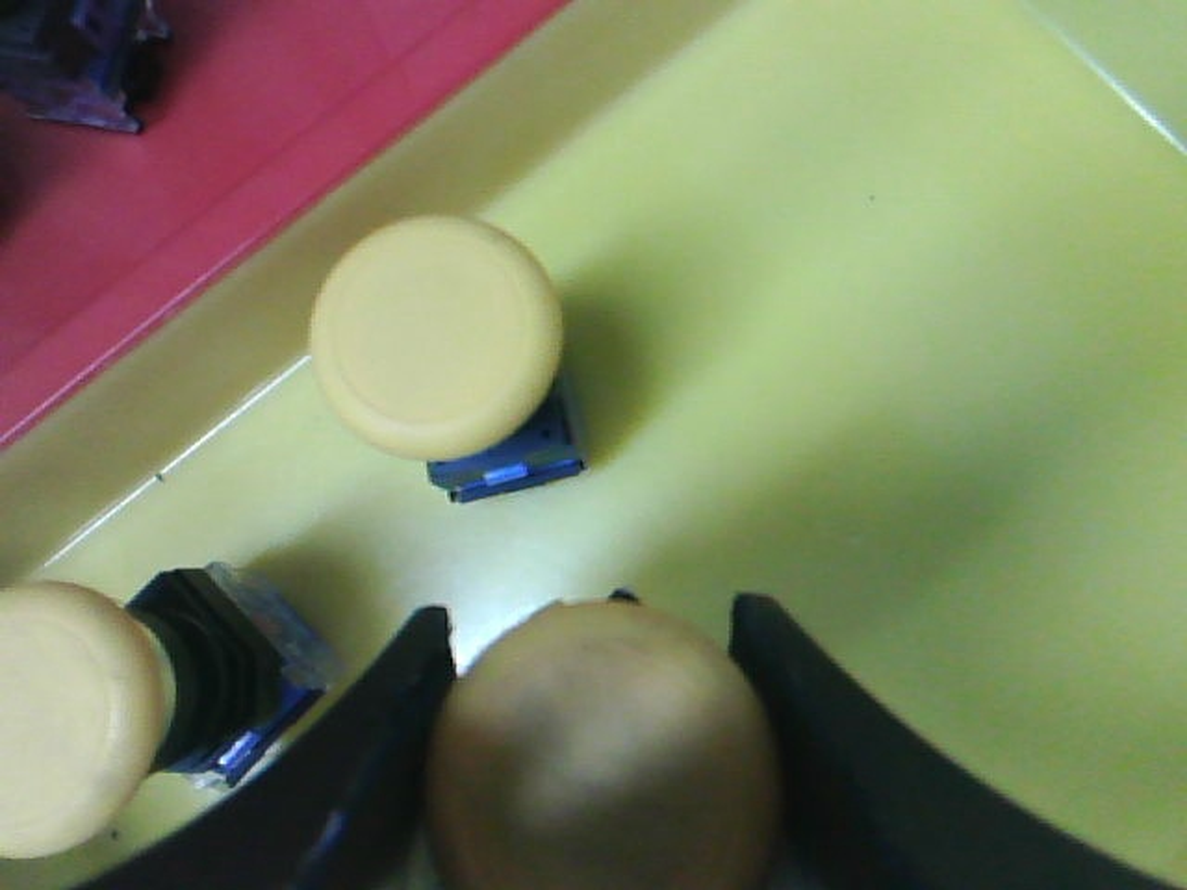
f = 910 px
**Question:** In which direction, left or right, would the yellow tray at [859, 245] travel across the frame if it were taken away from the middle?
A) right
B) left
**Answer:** A)

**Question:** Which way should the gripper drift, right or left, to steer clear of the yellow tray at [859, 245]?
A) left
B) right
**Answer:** A)

